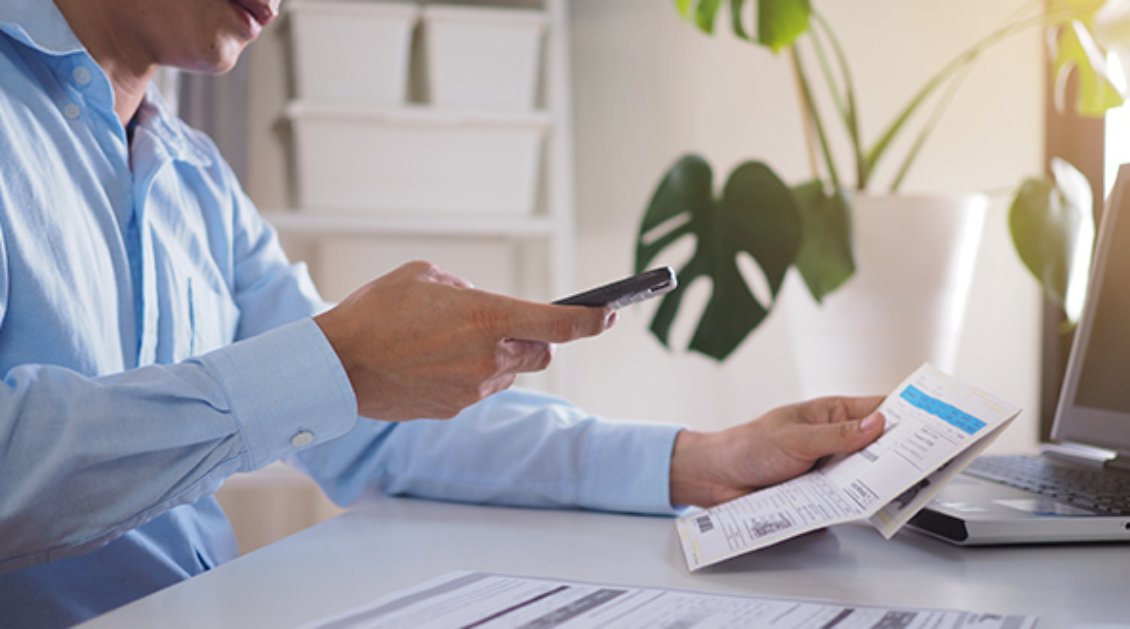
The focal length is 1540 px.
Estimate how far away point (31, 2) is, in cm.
105.1
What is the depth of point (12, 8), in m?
1.044
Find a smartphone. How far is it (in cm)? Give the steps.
Location: (625, 290)
Edge pixels: (555, 304), (675, 279)
Size in the image = sqrt((675 - 555)**2 + (304 - 279)**2) = 123 px
Actual size ~ 7.0 cm
Distance from the camera = focal length * actual size / size in the image = 1540 * 7.0 / 123 = 87.6 cm
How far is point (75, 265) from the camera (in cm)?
100.8
